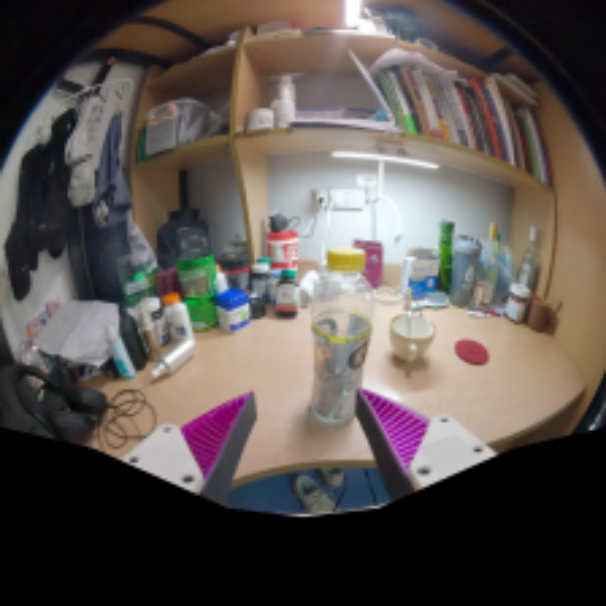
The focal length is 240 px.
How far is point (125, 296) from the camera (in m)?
0.468
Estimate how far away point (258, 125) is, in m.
0.435
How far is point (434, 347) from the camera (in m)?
0.462
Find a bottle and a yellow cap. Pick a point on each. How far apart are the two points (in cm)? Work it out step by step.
Bottle: pixel (342, 298), depth ≈ 23.1 cm
Yellow cap: pixel (344, 258), depth ≈ 23.1 cm
Offset across the image ≈ 4.1 cm
Depth offset = 23.1 - 23.1 = 0.0 cm
Straight-line distance = √(offset across the image² + depth offset²) = √(4.1² + 0.0²) = 4.1 cm
